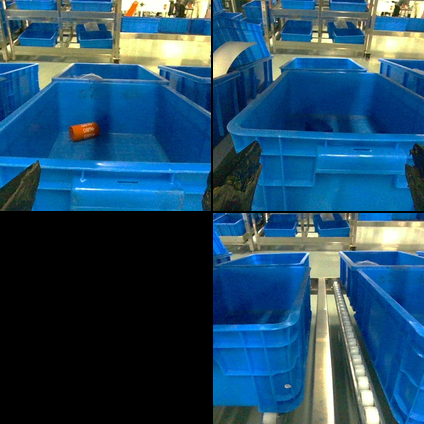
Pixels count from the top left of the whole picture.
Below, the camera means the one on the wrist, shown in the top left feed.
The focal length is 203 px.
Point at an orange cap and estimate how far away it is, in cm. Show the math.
Location: (83, 131)
Edge pixels: (69, 134), (99, 128)
Apparent size = √((99 − 69)² + (134 − 128)²) = 31 px
True size ≈ 8.6 cm
Depth = focal length × true size / apparent size = 203 × 8.6 / 31 = 56.3 cm
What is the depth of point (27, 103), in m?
0.362
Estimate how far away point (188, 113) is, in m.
0.391
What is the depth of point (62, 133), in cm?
60.6
